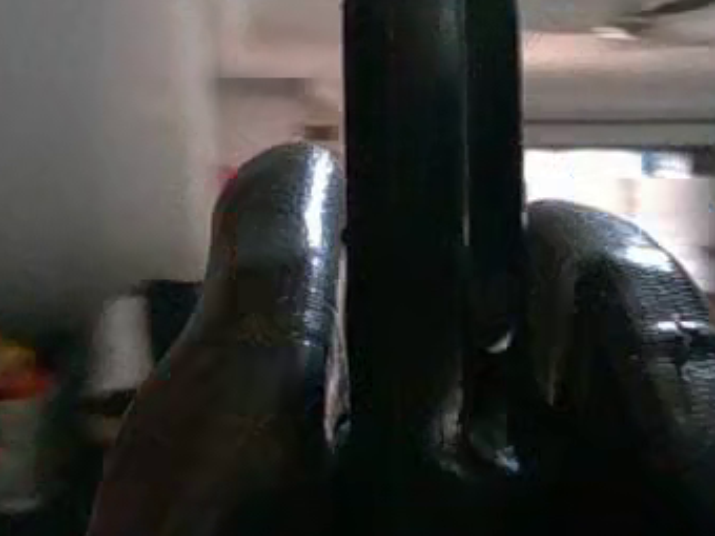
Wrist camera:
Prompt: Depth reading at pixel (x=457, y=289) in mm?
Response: 77 mm

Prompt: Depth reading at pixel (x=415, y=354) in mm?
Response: 75 mm

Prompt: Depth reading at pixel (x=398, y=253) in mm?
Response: 77 mm

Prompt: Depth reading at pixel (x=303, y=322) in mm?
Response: 74 mm

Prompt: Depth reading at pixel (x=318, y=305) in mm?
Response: 77 mm

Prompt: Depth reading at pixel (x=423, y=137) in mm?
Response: 77 mm

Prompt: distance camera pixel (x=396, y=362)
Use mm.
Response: 75 mm

